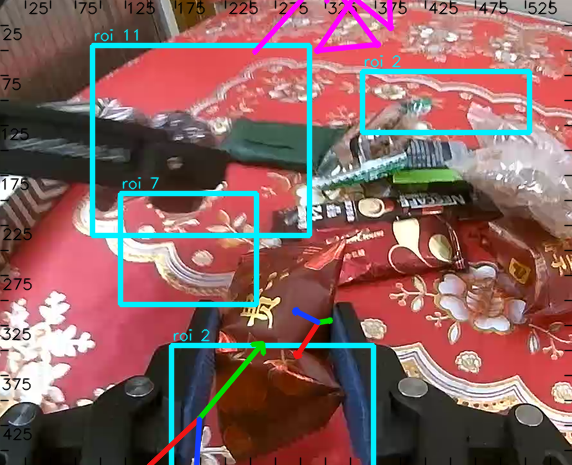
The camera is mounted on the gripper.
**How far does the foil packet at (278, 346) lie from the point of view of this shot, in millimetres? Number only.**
106

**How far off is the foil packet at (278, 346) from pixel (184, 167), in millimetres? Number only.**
88

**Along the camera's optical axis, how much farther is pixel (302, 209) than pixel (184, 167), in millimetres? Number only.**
71

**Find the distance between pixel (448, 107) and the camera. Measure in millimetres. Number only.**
298

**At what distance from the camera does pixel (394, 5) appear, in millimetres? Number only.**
515

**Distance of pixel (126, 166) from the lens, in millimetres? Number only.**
105

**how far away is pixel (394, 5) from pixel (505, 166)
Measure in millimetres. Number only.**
479

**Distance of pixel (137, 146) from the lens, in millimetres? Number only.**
106

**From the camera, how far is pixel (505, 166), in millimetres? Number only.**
159

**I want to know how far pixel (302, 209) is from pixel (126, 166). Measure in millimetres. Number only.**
136

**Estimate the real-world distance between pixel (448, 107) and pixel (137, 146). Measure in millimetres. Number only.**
273

